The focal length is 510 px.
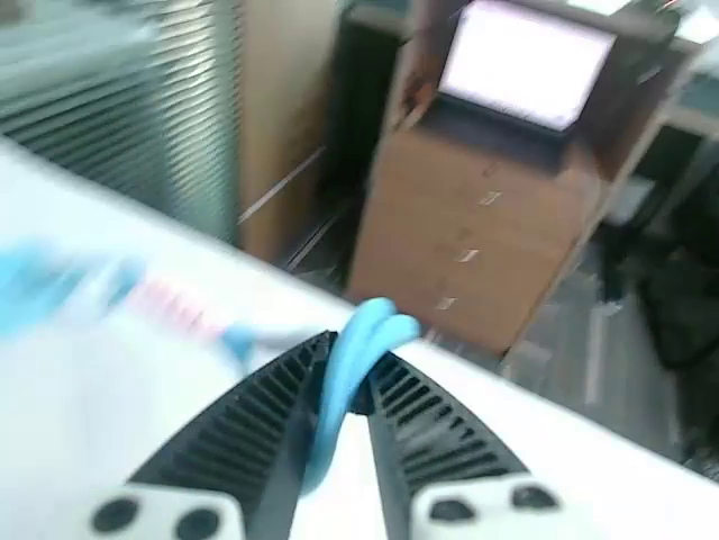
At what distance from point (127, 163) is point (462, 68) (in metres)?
0.80

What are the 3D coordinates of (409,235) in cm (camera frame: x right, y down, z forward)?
(15.7, -8.0, 142.8)

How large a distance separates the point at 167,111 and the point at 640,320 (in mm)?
1749

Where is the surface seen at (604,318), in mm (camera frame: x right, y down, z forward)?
(919, 200, 1870)

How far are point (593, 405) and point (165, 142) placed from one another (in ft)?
4.64

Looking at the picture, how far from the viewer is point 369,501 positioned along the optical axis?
0.40 m

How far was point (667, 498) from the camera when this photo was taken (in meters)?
0.45

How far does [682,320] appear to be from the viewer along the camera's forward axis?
184.5 cm

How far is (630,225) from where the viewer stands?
186.1 cm

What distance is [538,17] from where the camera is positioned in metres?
1.12

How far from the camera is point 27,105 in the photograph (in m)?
0.79

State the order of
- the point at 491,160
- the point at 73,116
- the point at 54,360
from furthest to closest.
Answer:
1. the point at 491,160
2. the point at 73,116
3. the point at 54,360

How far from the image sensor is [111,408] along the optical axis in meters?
0.42

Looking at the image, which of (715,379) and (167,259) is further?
(715,379)

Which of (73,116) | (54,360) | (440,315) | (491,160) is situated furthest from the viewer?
(440,315)

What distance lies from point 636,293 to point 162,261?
6.424 feet

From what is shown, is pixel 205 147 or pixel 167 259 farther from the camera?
pixel 205 147

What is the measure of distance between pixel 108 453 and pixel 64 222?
296 mm

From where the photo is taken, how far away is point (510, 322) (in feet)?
4.96

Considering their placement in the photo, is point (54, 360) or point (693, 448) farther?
point (693, 448)

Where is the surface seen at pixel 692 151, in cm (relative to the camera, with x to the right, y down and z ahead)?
(107.6, -35.8, 162.1)

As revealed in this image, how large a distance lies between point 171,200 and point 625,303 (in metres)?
1.67

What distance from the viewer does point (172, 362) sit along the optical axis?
464mm
